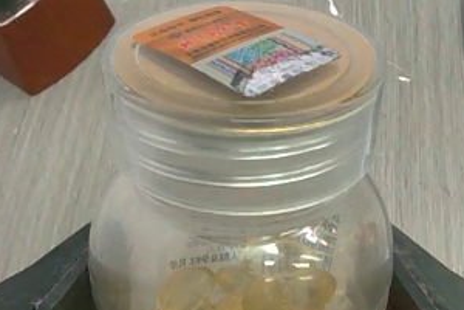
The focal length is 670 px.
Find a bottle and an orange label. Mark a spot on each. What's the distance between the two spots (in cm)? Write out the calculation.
Bottle: pixel (238, 264), depth ≈ 9.4 cm
Orange label: pixel (208, 31), depth ≈ 9.7 cm
Offset in the image plane ≈ 3.3 cm
Depth offset = 9.7 − 9.4 = 0.3 cm
Total distance = √(offset in the image plane² + depth offset²) = √(3.3² + 0.3²) = 3.3 cm
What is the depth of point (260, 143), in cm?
8.2
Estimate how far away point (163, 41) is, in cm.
9.5
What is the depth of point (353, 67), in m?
0.090
